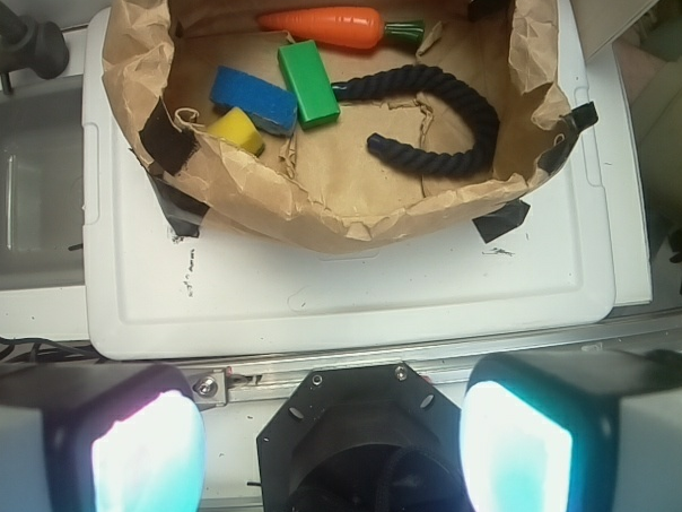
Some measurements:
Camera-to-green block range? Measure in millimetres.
279

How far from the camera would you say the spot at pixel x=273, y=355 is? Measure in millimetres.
281

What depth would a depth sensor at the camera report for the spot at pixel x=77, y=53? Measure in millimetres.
307

